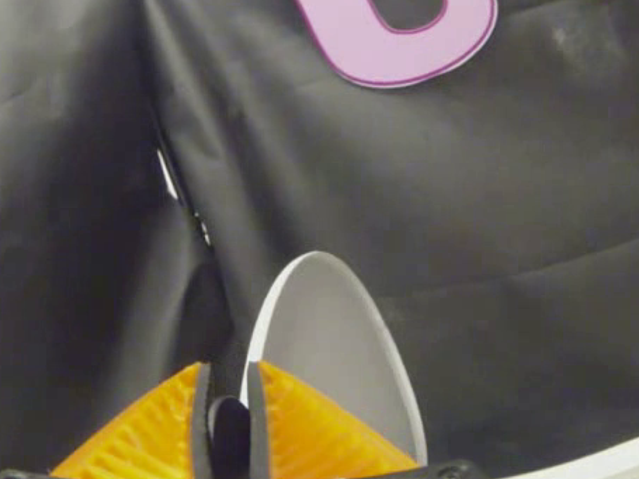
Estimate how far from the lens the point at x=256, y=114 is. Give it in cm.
64.4

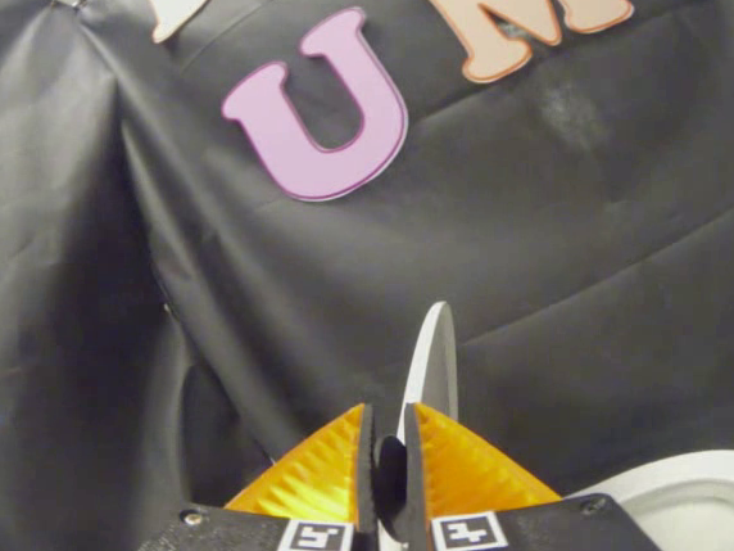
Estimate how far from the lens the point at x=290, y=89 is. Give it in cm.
64.6

